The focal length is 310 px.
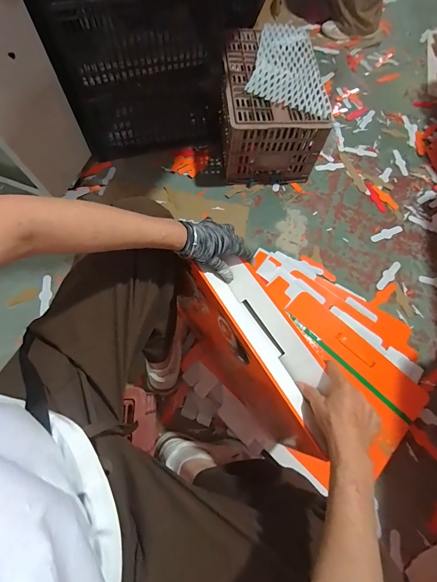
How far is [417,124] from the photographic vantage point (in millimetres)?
1130

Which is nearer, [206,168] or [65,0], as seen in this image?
[65,0]

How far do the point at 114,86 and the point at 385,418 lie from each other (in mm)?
1122

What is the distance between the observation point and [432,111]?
1.145 meters

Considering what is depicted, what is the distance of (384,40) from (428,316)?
123.8cm

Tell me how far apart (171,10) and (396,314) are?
1078 mm

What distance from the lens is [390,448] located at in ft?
2.453

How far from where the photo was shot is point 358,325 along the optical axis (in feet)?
2.738

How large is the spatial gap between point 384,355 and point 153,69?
97.6 cm

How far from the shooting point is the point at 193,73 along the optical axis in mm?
843

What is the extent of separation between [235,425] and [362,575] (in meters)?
0.495

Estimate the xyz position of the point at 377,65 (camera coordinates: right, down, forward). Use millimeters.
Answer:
(672, -955, 1225)

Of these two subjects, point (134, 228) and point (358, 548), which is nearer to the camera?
point (358, 548)

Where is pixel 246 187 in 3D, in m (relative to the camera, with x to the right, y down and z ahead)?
(0.096, -0.355, 1.017)

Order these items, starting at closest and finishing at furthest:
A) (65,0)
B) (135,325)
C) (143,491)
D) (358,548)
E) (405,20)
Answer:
(358,548) < (143,491) < (135,325) < (65,0) < (405,20)

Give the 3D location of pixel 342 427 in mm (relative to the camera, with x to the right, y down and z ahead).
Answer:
(154, 169, 400)

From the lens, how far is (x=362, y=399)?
44.7 centimetres

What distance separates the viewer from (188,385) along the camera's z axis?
812mm

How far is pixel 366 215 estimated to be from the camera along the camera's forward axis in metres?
1.010

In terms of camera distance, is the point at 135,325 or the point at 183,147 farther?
the point at 183,147

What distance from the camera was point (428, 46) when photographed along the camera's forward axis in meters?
1.270

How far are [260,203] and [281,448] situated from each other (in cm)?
70.8

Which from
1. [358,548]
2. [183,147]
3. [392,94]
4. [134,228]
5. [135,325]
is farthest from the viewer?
[392,94]
